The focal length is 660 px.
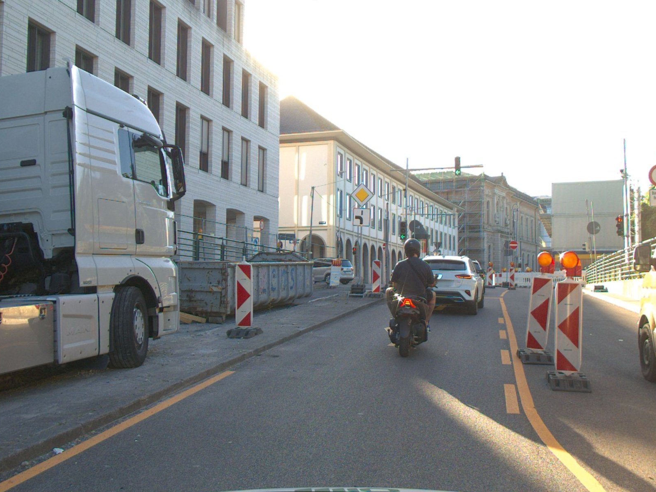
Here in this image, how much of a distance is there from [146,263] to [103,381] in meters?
1.72

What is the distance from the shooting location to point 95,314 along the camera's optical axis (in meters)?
7.28

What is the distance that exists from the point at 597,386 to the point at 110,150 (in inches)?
248

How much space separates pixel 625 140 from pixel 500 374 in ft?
78.4

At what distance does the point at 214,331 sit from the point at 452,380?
209 inches

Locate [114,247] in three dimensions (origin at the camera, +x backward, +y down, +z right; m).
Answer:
(-7.76, 0.02, -2.53)

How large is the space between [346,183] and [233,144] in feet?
71.9

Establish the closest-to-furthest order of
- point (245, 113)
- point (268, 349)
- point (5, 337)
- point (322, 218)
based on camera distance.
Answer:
point (5, 337), point (268, 349), point (245, 113), point (322, 218)

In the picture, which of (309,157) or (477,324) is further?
(309,157)

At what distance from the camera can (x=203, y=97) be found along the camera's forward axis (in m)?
32.4

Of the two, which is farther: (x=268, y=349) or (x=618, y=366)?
(x=268, y=349)

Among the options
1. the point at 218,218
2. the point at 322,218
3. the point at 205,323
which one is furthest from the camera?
the point at 322,218

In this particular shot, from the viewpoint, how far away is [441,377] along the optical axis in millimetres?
8092

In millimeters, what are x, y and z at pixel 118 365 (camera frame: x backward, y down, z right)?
(-7915, 1371, -2523)

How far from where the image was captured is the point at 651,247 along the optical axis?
8.03m

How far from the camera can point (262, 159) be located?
131ft

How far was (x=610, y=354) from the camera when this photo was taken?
34.0 ft

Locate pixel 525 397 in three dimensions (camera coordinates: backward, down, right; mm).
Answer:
(-7152, 1547, 2110)

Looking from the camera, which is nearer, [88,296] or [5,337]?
[5,337]

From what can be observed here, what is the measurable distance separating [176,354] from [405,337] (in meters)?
3.23

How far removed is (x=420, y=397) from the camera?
7.11 m

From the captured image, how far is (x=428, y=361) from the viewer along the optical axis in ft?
30.9

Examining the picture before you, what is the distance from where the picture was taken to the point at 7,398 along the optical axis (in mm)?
6439
